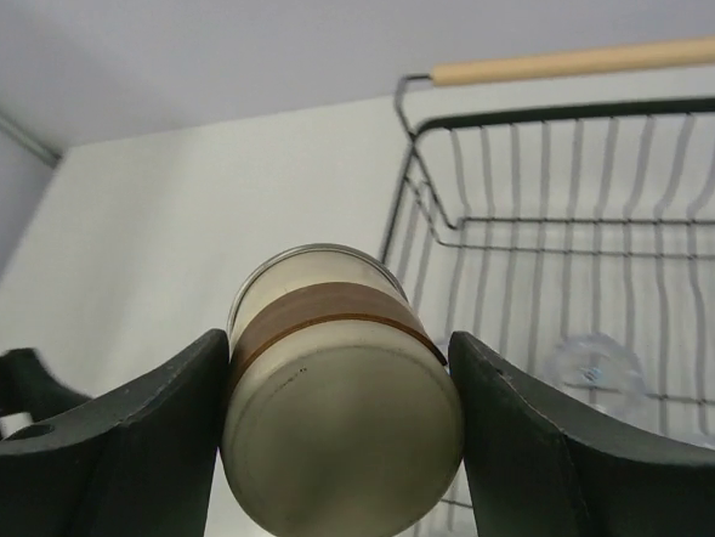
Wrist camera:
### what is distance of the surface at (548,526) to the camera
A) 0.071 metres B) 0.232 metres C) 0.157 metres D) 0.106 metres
A

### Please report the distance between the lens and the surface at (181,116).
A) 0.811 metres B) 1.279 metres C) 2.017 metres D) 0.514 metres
A

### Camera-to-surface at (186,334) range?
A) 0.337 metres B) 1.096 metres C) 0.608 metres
C

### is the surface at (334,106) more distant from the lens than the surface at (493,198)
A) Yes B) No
A

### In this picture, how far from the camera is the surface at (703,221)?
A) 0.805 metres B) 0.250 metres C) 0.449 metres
C

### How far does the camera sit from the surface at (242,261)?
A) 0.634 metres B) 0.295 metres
A

